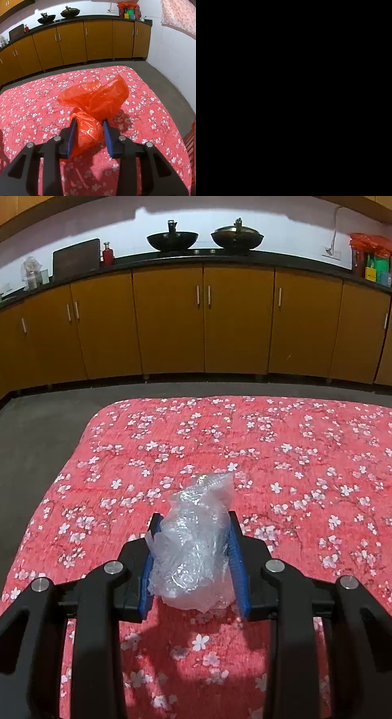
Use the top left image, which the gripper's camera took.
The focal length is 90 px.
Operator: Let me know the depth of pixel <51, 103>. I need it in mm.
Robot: I'd say 179 mm.
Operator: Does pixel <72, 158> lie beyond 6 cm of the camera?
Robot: yes
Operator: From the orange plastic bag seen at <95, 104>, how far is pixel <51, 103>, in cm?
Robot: The distance is about 12.3 cm.
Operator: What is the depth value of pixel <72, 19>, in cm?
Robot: 86.7 cm or so.
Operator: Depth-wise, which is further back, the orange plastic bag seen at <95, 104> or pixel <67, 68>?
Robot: It's pixel <67, 68>.
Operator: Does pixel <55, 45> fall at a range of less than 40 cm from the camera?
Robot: no
